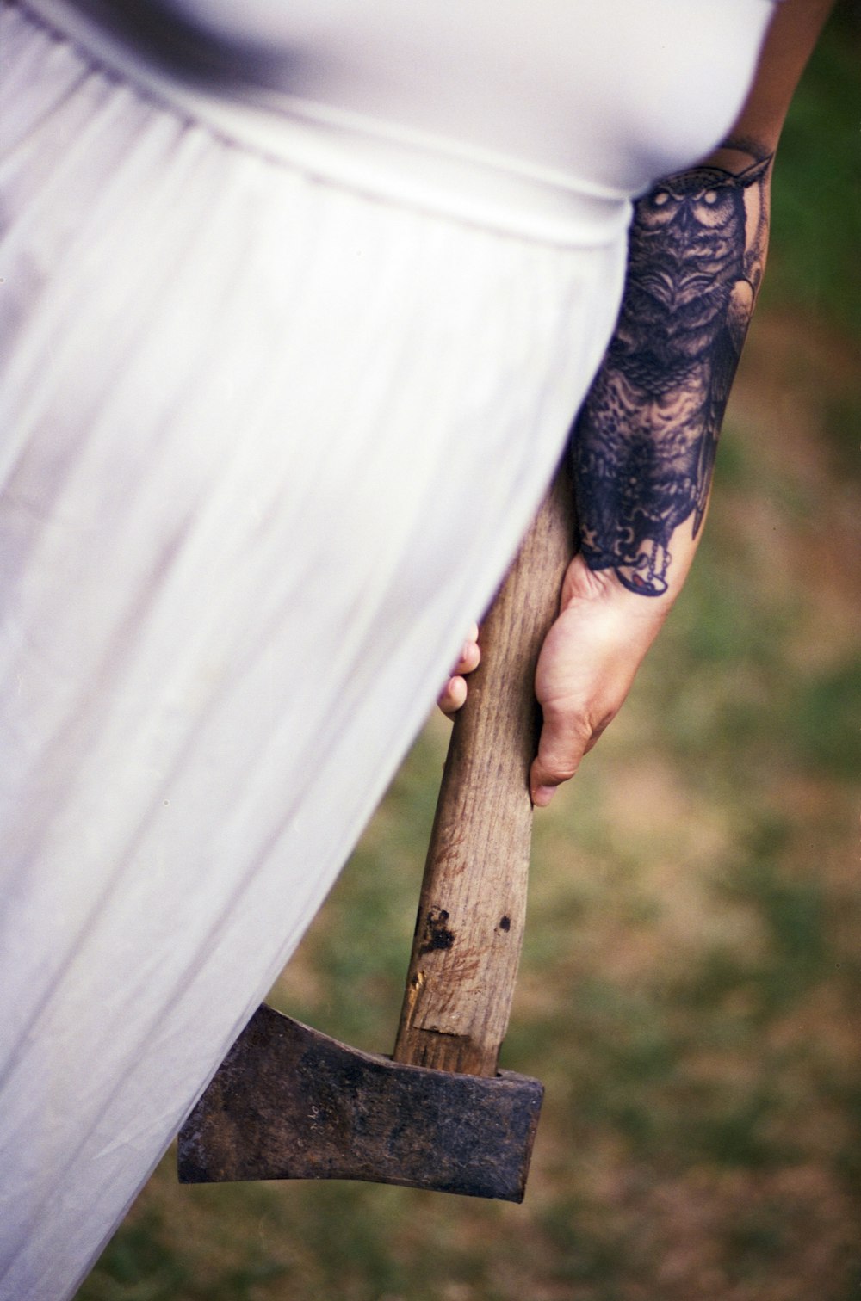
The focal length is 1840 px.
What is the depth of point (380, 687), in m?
0.847
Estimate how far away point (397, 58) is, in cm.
75.3
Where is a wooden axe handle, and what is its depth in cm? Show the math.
Position in the image: (487, 825)
Opposite edges: (441, 1069), (560, 471)
Span in the image = sqrt((560 - 441)^2 + (1069 - 471)^2) = 610 px
True span: about 32.1 cm
Distance from the camera = focal length * true span / span in the image = 1840 * 32.1 / 610 = 96.8 cm
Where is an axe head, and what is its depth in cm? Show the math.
Position in the image: (356, 1117)
Opposite edges: (200, 1100), (533, 1135)
Span in the image = sqrt((533 - 200)^2 + (1135 - 1100)^2) = 335 px
True span: about 17.8 cm
Distance from the camera = focal length * true span / span in the image = 1840 * 17.8 / 335 = 97.8 cm
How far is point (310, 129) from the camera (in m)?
0.765
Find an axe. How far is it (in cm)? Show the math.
Position in the image: (449, 965)
Opposite edges: (345, 1174), (569, 487)
Span in the image = sqrt((569 - 345)^2 + (1174 - 487)^2) = 723 px
True span: about 38.1 cm
Distance from the camera = focal length * true span / span in the image = 1840 * 38.1 / 723 = 97.0 cm
